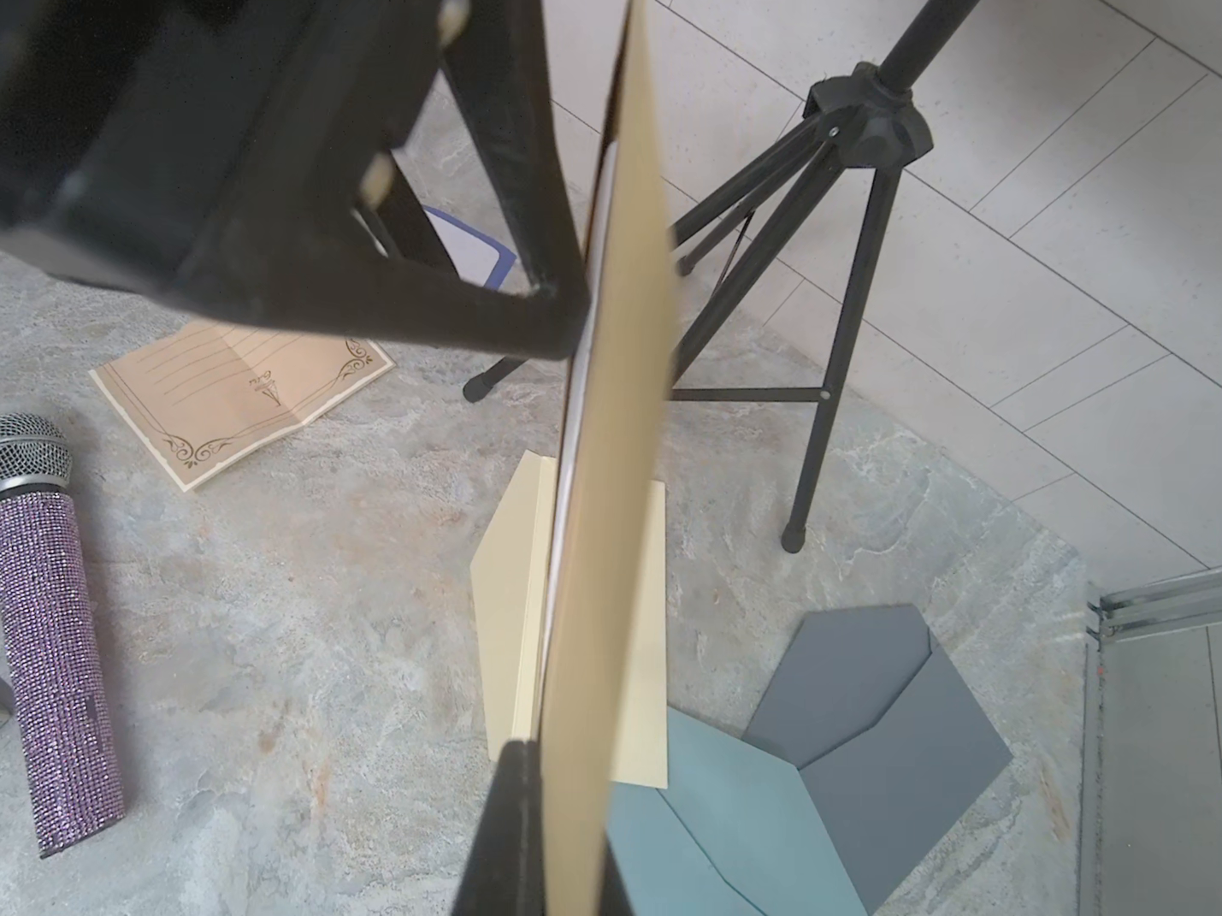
The physical length of the microphone comes to roughly 23.2 cm.
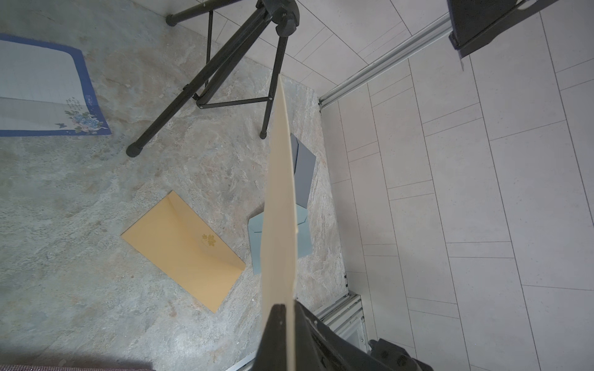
The physical length of the orange envelope comes to roughly 21.6 cm.
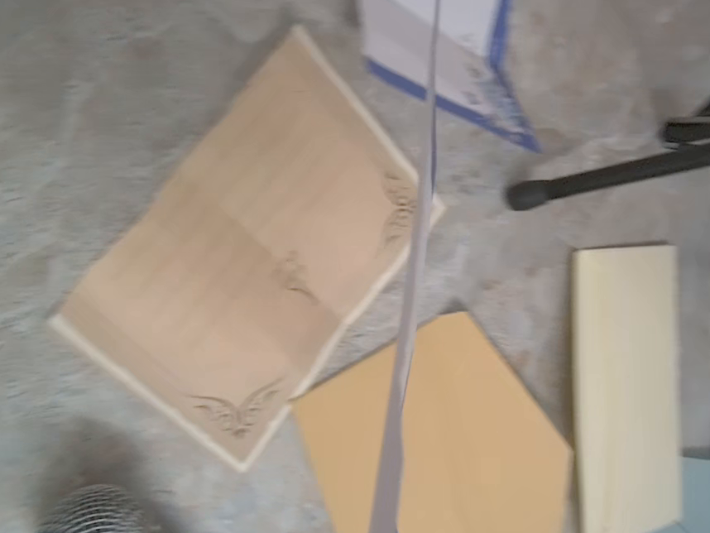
The physical length of the lined tan sheet at pixel (x=217, y=306) comes to roughly 18.2 cm.
